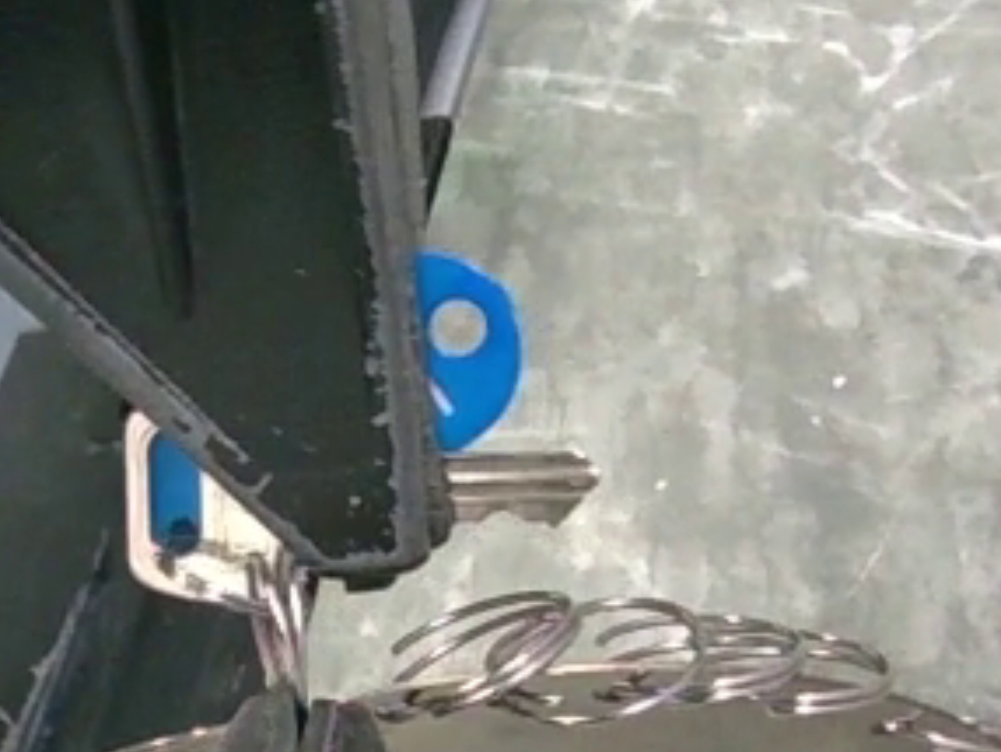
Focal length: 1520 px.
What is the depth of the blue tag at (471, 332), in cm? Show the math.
Physical span ~ 1.9 cm
Endpoints: (463, 259), (484, 433)
Span in pixels = sqrt((484 - 463)**2 + (433 - 259)**2) = 175 px
Distance from the camera = focal length * physical span / span in pixels = 1520 * 1.9 / 175 = 16.5 cm
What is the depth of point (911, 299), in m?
0.337
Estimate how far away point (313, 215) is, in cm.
15.9
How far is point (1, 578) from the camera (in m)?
0.406
